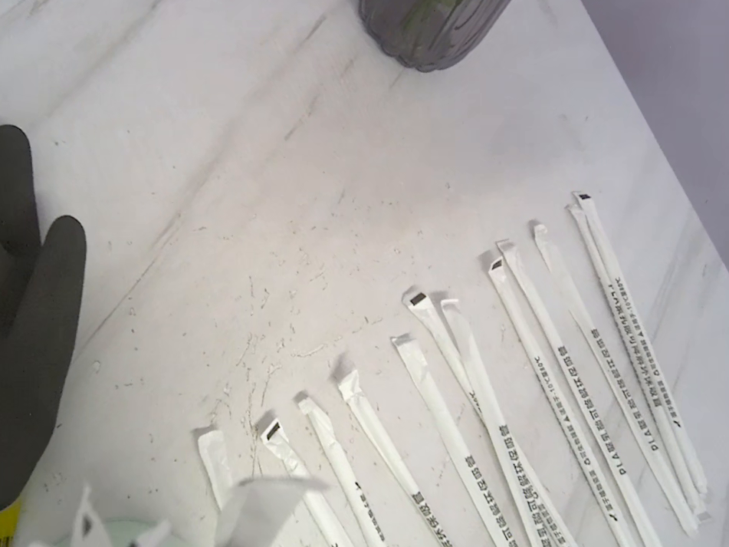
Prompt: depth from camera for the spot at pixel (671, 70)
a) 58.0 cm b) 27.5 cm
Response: a

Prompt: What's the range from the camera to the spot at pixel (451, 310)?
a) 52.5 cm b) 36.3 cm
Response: b

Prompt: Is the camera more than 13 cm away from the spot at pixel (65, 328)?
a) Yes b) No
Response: a

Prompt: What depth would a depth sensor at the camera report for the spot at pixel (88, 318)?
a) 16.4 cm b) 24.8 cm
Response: b

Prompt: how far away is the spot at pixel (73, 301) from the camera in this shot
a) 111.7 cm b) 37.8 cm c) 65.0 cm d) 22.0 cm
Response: d

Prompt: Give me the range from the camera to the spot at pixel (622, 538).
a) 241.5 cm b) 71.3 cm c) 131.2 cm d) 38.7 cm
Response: d

